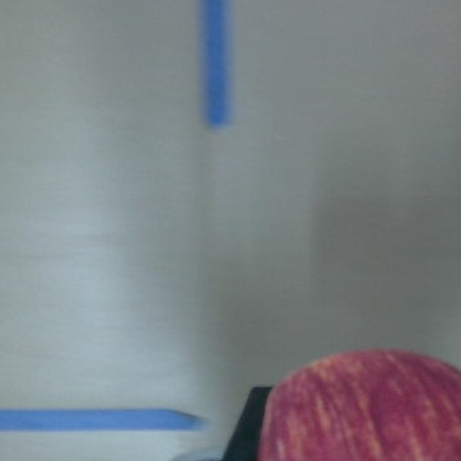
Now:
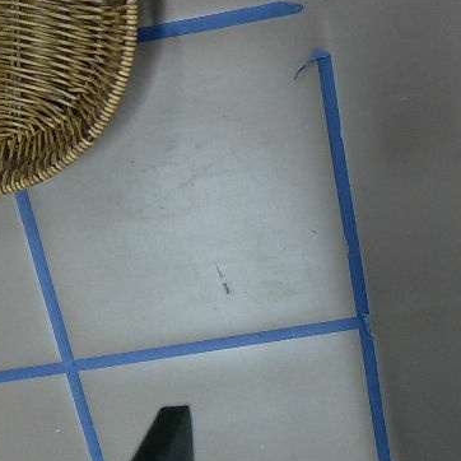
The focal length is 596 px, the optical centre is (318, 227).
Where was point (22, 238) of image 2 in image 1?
out of view
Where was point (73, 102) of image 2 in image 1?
out of view
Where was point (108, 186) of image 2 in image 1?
out of view
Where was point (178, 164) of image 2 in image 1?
out of view
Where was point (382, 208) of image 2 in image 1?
out of view
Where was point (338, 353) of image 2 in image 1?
out of view
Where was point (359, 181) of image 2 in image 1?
out of view
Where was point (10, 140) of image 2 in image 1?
out of view
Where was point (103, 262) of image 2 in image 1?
out of view
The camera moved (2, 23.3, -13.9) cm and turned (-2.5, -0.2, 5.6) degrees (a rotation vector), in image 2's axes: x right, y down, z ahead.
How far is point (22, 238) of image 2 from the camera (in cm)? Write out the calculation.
Match in image 1: out of view, so can't triangulate
Depth by eye ≈ 45.2 cm
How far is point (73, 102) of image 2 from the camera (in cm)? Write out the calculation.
Match in image 1: out of view, so can't triangulate
Depth by eye ≈ 41.5 cm
